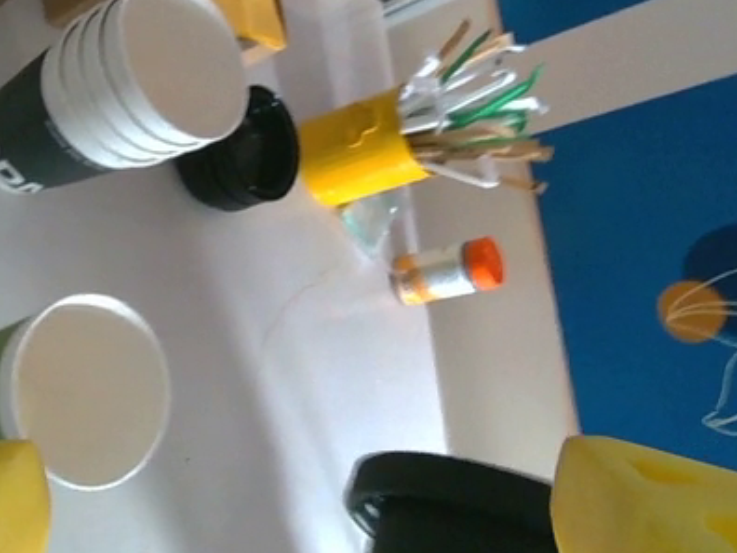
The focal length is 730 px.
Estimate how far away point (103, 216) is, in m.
0.501
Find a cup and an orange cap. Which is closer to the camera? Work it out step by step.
Cup: at (69, 380), depth ≈ 33.4 cm
Orange cap: at (482, 256), depth ≈ 73.8 cm
Compare the depths: 33.4 < 73.8
Answer: cup
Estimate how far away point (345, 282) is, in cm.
71.8
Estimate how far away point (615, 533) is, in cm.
7.7
